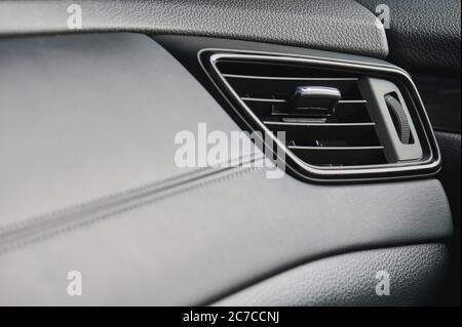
Distance (the spot at (238, 84), the chrome toggle lever at (314, 100))	5.5 centimetres.
the spot at (40, 21) distance from the chrome vent surround at (335, 126)	20.9 centimetres.
the chrome toggle lever at (314, 100) depth	61.6 centimetres.
the chrome vent surround at (335, 126) camera depth	62.7 centimetres.
the spot at (238, 84) depth (from camera)	60.0 centimetres.
